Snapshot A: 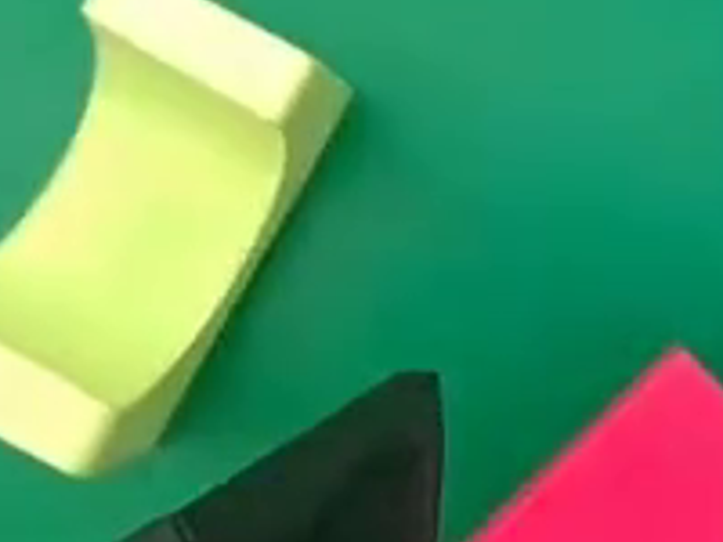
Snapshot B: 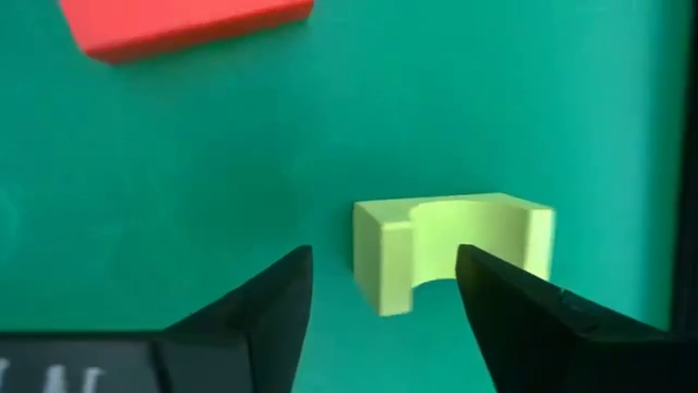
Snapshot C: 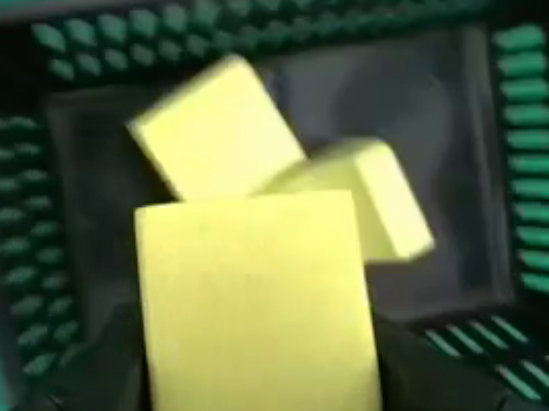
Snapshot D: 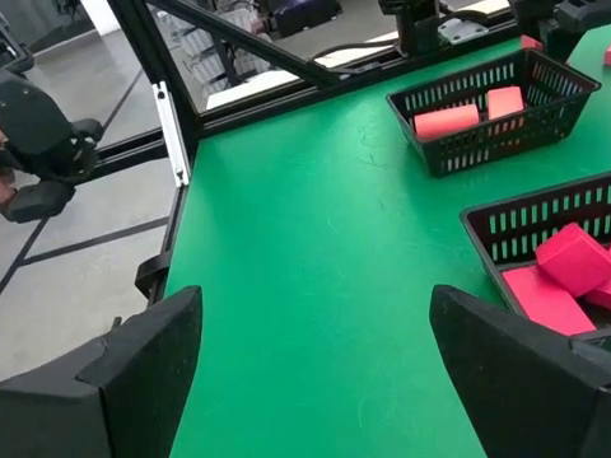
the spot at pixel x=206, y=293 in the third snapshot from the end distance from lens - 114 mm
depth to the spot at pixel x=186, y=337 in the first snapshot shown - 164 mm
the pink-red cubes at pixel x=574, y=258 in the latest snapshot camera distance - 255 mm
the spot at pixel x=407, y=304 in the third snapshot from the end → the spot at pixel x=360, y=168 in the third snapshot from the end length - 47 mm
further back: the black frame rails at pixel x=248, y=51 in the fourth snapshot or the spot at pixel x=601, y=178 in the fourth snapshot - The black frame rails at pixel x=248, y=51 in the fourth snapshot
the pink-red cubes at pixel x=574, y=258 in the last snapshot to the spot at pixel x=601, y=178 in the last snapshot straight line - 62 mm
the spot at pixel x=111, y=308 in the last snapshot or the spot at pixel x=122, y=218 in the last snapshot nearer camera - The spot at pixel x=111, y=308 in the last snapshot
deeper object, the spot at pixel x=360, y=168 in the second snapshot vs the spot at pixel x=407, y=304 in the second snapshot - The spot at pixel x=360, y=168 in the second snapshot
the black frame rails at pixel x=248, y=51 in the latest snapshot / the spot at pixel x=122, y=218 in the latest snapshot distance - 1771 mm
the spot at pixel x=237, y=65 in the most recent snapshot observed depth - 2537 mm
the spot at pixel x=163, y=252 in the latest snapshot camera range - 428 mm
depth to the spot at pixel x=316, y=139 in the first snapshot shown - 165 mm
